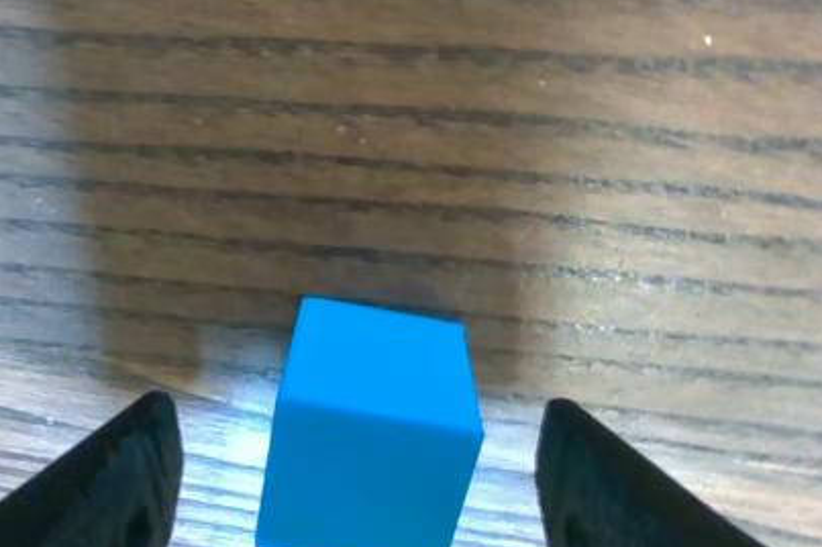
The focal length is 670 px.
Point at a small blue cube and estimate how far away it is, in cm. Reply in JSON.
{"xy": [378, 427], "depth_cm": 8.2}
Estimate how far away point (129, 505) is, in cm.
8.9
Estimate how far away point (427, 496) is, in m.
0.085
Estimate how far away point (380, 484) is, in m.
0.084
